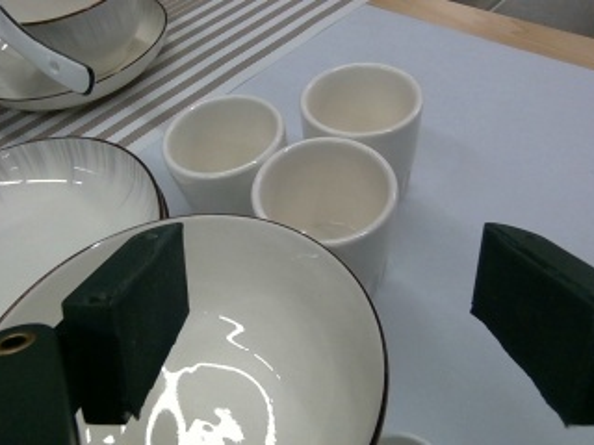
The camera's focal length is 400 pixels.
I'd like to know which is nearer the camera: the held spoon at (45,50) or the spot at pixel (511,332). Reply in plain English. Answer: The spot at pixel (511,332), I think.
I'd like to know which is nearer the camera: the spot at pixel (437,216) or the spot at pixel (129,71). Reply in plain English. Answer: The spot at pixel (437,216), I think.
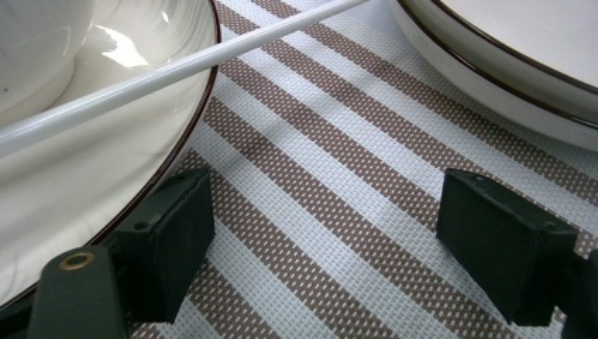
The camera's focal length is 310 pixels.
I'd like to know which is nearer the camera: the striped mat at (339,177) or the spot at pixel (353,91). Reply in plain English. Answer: The striped mat at (339,177), I think.
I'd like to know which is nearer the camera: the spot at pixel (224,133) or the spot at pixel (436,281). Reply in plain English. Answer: The spot at pixel (436,281), I think.
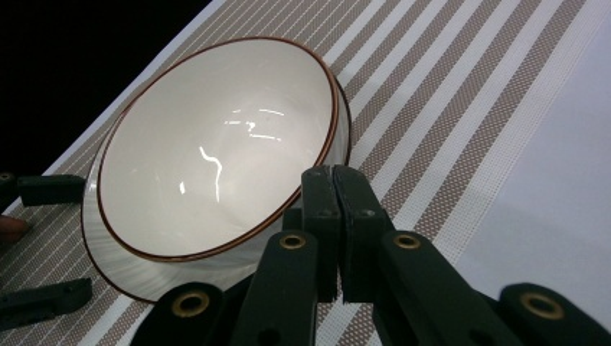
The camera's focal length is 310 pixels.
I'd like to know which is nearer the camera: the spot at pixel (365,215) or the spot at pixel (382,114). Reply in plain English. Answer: The spot at pixel (365,215), I think.
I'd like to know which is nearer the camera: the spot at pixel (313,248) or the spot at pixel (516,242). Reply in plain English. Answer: The spot at pixel (313,248), I think.
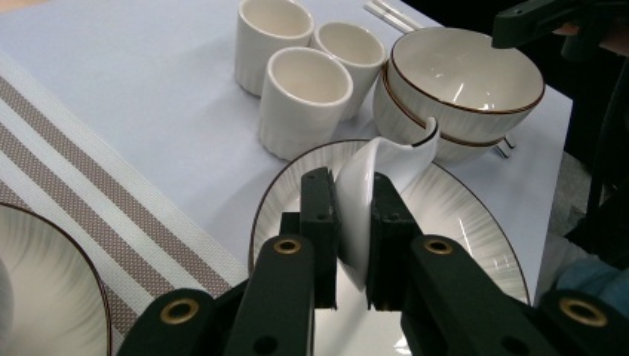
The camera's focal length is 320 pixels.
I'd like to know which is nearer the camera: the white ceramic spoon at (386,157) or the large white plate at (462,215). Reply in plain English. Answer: The white ceramic spoon, I think.
